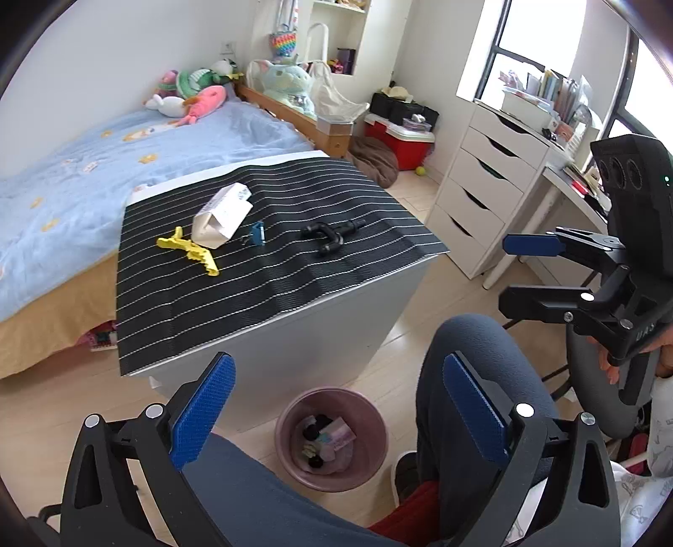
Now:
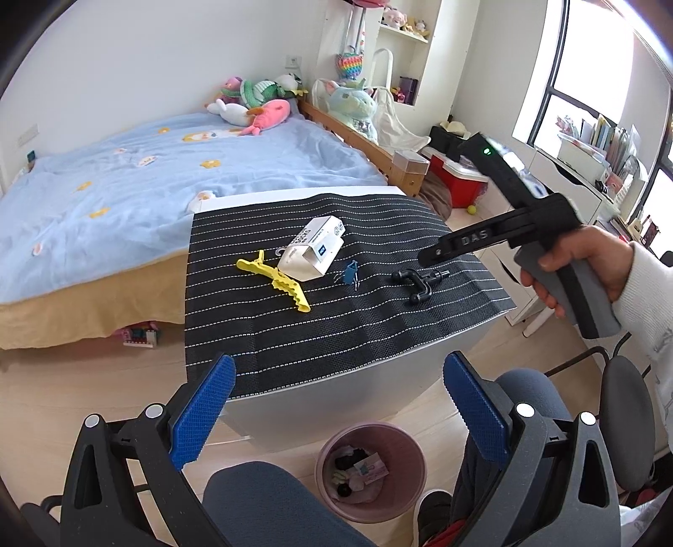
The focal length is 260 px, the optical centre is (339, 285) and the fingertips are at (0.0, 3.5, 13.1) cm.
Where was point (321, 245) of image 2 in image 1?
[223, 211]
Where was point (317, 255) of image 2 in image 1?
[220, 221]
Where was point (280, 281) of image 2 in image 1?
[192, 251]
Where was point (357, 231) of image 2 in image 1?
[272, 195]
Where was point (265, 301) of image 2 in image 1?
[181, 272]
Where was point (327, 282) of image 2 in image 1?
[238, 246]
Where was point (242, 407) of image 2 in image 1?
[164, 373]
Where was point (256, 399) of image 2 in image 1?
[172, 363]
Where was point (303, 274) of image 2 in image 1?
[214, 241]
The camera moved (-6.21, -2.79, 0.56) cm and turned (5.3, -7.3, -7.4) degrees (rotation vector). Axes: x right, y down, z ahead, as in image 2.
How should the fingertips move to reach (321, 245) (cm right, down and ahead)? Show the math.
In image 1: (223, 211)
Lens distortion: too large to triangulate
Estimated depth ≈ 26.4 cm
Right of the camera = (x - centre x) · depth / focal length = (321 - 339) · 26.4 / 260 = -1.8 cm
Down from the camera = (y - centre y) · depth / focal length = (245 - 285) · 26.4 / 260 = -4.1 cm
From the fingertips = (right, down, depth) - fingertips = (-1.8, -4.1, 26.4) - (0.0, 3.5, 13.1) = (-1.8, -7.6, 13.3) cm
If I closed now, would that point be between the fingertips? no
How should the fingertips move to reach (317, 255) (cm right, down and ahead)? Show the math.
In image 1: (220, 221)
Lens distortion: too large to triangulate
Estimated depth ≈ 25.8 cm
Right of the camera = (x - centre x) · depth / focal length = (317 - 339) · 25.8 / 260 = -2.2 cm
Down from the camera = (y - centre y) · depth / focal length = (255 - 285) · 25.8 / 260 = -3.0 cm
From the fingertips = (right, down, depth) - fingertips = (-2.2, -3.0, 25.8) - (0.0, 3.5, 13.1) = (-2.2, -6.5, 12.7) cm
If I closed now, would that point be between the fingertips? no
